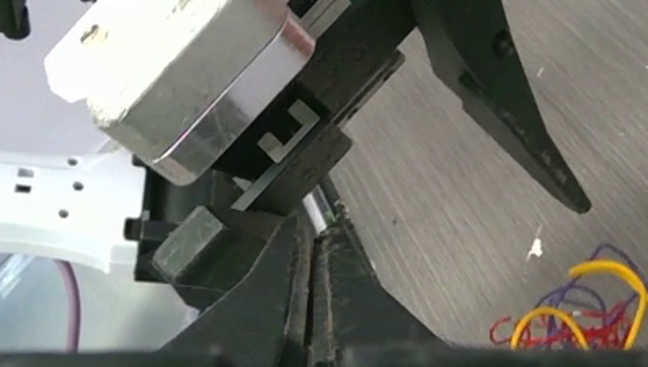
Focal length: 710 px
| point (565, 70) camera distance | 0.45 m. |
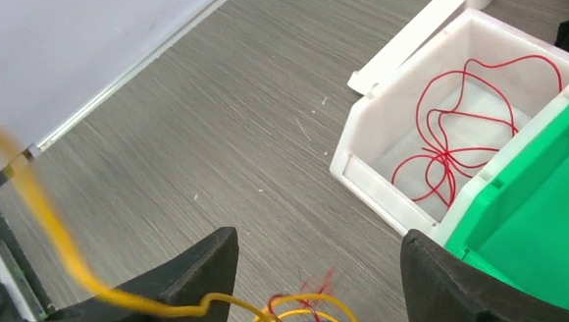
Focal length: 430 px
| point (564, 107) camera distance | 0.28 m. |
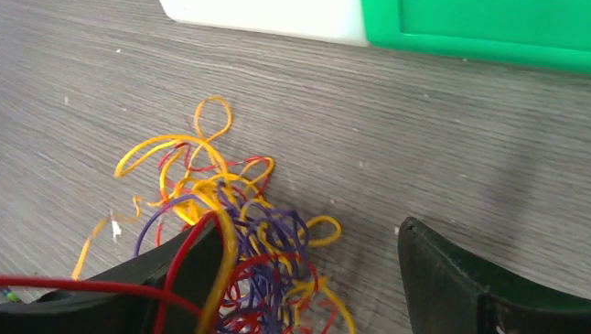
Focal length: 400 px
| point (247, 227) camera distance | 0.18 m. |
